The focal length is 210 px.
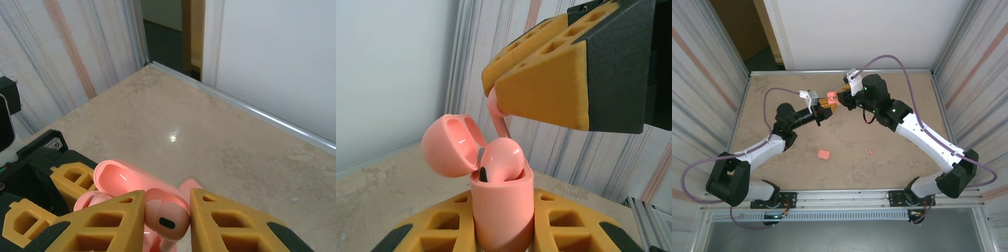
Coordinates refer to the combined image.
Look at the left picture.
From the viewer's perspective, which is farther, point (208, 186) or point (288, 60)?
point (288, 60)

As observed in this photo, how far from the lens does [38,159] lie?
144 millimetres

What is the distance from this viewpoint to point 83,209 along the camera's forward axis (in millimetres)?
72

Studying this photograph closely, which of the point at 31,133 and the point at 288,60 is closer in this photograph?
the point at 288,60

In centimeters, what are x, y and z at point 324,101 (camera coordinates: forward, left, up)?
(51.8, -39.8, 5.9)

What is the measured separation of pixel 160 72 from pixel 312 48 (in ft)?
1.534

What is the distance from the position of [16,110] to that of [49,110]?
0.623 m

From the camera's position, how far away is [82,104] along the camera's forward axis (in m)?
0.682

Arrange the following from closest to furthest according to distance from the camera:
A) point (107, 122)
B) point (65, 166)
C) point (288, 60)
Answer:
point (65, 166), point (288, 60), point (107, 122)

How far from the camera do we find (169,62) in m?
2.342

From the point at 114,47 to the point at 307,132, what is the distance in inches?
26.07

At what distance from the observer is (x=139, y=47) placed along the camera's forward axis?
79.5 cm

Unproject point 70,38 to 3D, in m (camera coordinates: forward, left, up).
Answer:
(0.622, 0.292, 0.261)

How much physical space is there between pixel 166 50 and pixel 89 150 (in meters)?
2.217

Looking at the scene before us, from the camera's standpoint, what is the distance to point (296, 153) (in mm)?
486

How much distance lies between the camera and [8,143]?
124mm

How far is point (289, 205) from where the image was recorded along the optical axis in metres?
0.408
